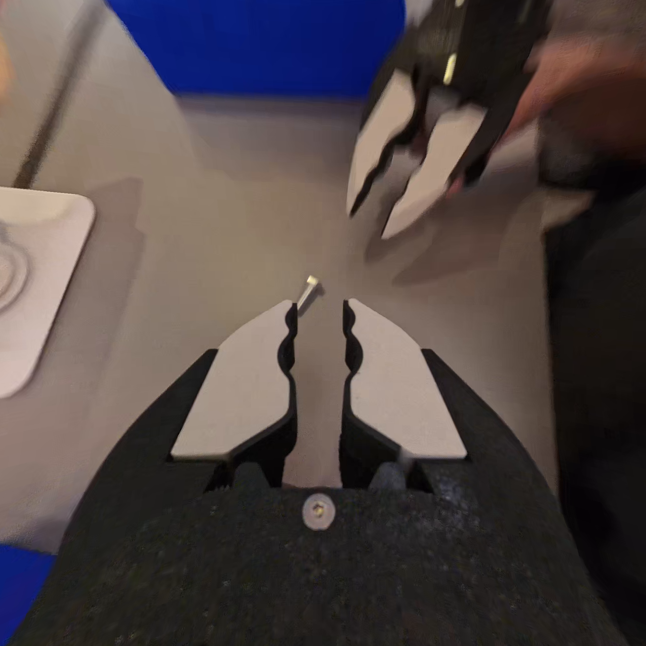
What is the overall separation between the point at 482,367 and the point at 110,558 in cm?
27.6

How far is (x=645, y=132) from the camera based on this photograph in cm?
25.0

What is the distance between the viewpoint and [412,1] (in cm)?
36.4

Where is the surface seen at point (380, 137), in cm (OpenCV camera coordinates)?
(4.3, -13.8, 20.1)

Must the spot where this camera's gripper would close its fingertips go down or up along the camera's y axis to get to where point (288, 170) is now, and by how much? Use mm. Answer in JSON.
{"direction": "up", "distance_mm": 166}

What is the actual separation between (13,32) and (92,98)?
0.189 m

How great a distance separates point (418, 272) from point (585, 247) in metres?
0.171

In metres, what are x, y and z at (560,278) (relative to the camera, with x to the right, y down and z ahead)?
(0.244, -0.045, 0.278)

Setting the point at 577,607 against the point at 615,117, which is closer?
the point at 577,607

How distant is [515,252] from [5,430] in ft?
1.713

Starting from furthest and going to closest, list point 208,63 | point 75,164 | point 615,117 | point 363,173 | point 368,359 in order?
point 75,164
point 208,63
point 615,117
point 363,173
point 368,359

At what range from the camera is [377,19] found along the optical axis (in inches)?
9.75

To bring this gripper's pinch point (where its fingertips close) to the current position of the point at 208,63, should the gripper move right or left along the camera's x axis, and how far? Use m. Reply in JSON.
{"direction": "left", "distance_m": 0.126}

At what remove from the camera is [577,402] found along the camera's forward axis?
0.240m

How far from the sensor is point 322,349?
0.856 feet

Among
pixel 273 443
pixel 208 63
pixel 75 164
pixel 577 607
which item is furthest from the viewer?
pixel 75 164

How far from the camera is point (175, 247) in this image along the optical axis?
294mm

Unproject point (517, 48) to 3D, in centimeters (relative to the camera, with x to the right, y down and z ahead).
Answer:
(11.6, -16.4, 16.2)

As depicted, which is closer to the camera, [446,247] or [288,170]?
[446,247]

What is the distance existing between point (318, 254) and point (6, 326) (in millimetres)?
324

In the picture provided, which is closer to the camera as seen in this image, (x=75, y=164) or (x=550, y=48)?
(x=550, y=48)

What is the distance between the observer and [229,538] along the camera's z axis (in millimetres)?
45

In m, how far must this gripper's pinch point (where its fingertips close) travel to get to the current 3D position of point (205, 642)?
0.120

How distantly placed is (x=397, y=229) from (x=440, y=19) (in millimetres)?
128

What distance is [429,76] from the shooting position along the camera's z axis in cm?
18.3

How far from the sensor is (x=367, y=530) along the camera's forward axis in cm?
4.7

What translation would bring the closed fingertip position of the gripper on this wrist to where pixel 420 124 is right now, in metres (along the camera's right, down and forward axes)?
(0.080, -0.151, 0.076)
